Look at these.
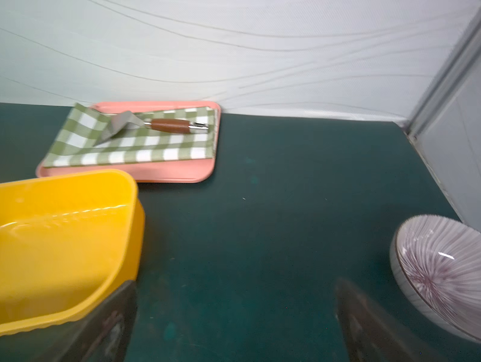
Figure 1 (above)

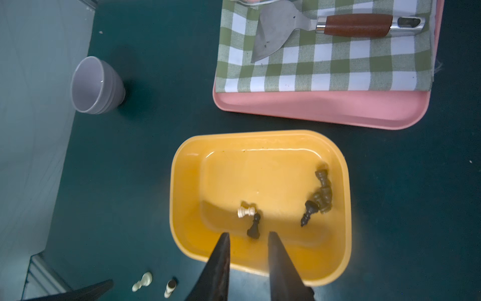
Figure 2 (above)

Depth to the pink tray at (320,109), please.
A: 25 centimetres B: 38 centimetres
A: 25 centimetres
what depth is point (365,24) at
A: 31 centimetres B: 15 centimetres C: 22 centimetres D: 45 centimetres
C: 22 centimetres
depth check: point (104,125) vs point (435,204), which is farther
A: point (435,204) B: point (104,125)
B: point (104,125)
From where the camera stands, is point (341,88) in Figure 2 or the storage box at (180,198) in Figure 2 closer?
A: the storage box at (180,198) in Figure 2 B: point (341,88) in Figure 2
B: point (341,88) in Figure 2
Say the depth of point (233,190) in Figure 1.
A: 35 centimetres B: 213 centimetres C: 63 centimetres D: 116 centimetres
A: 35 centimetres
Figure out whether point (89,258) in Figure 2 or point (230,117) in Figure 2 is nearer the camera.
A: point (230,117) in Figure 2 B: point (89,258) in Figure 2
A: point (230,117) in Figure 2
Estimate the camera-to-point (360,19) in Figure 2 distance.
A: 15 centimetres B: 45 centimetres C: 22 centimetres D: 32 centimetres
C: 22 centimetres
